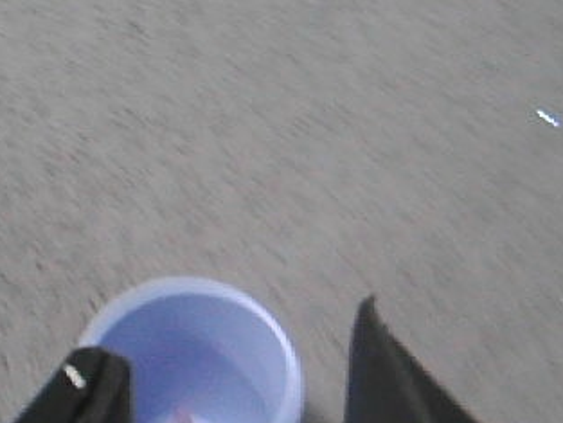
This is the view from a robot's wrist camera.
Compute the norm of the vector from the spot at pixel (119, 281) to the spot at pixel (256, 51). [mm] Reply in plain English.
From the spot at pixel (119, 281) to the spot at pixel (256, 51) it is 181 millimeters.
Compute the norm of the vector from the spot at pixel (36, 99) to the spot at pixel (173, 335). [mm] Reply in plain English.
From the spot at pixel (36, 99) to the spot at pixel (173, 335) it is 222 millimeters.
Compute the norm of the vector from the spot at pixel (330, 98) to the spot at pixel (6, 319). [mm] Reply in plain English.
From the spot at pixel (330, 98) to the spot at pixel (6, 319) it is 228 millimeters.
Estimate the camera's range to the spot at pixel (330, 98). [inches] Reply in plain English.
The depth of the spot at pixel (330, 98) is 20.9 inches.
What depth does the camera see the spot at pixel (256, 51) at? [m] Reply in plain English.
The depth of the spot at pixel (256, 51) is 0.546 meters.
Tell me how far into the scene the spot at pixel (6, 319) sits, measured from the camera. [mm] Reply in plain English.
The spot at pixel (6, 319) sits 423 millimeters from the camera.
